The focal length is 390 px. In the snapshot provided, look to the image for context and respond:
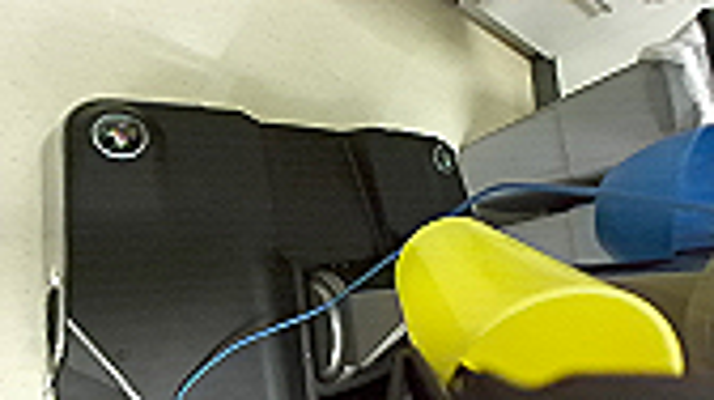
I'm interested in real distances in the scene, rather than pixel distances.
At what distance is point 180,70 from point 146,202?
403 mm

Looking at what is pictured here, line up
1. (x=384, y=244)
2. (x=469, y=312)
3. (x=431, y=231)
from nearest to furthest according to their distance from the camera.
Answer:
(x=469, y=312) → (x=431, y=231) → (x=384, y=244)

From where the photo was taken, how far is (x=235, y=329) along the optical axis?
427 mm

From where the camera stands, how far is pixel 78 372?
37.3 cm

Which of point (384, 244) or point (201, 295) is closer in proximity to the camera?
point (201, 295)

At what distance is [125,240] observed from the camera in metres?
0.411

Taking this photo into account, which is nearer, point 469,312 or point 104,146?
point 469,312

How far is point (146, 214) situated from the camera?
42.7 cm

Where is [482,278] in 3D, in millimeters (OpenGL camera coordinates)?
(50, -31, -154)

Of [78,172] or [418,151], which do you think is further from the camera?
[418,151]

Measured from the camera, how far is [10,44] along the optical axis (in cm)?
55.2

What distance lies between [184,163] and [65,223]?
0.133 m

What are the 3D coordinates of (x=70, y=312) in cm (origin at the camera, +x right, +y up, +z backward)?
(-27.4, -10.7, -36.7)

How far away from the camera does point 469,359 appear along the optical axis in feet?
0.446

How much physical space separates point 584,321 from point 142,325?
401 mm

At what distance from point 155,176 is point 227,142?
0.319ft

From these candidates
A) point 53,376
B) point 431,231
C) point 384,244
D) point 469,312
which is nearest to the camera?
point 469,312

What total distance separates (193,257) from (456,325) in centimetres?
36.7

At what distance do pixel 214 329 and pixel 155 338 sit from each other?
0.057 metres

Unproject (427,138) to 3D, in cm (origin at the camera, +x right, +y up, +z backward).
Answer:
(13.9, 12.3, -76.3)

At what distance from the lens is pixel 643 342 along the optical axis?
13.7 cm

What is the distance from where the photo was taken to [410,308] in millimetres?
178

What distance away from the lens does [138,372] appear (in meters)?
0.377
